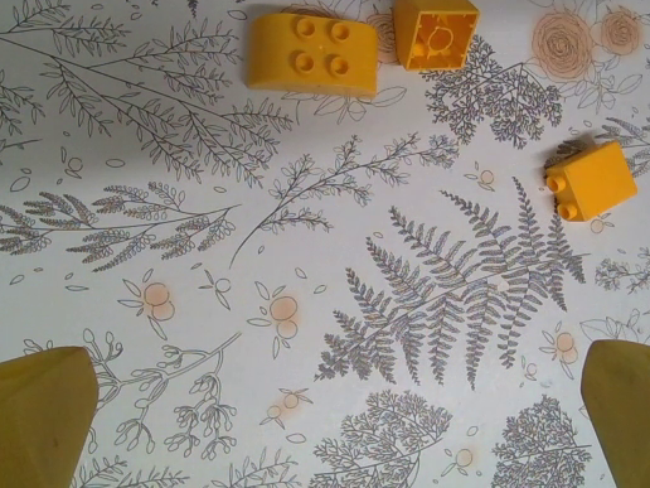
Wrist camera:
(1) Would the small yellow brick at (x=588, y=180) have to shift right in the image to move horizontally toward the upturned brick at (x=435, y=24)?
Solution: No.
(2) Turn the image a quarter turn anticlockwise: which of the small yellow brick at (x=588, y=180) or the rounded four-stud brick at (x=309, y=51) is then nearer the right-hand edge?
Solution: The small yellow brick.
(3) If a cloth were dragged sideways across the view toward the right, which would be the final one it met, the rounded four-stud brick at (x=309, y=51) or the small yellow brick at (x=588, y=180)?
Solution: The small yellow brick.
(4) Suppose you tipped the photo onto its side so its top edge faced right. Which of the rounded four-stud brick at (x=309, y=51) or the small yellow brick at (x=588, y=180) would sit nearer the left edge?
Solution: The small yellow brick.
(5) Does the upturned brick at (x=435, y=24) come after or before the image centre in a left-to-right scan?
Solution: After.
